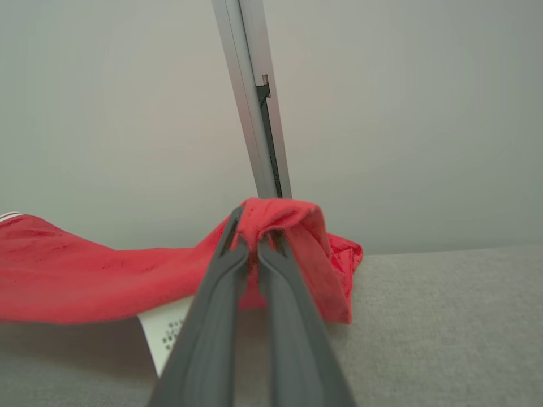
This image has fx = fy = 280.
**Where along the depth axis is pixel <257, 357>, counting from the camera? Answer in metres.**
0.185 metres

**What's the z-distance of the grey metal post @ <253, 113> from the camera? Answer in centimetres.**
44.9 centimetres

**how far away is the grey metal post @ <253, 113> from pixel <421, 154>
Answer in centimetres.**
27.9 centimetres

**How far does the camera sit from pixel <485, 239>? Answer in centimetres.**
51.8 centimetres

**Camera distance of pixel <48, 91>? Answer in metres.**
0.460 metres

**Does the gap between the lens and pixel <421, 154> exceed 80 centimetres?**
no

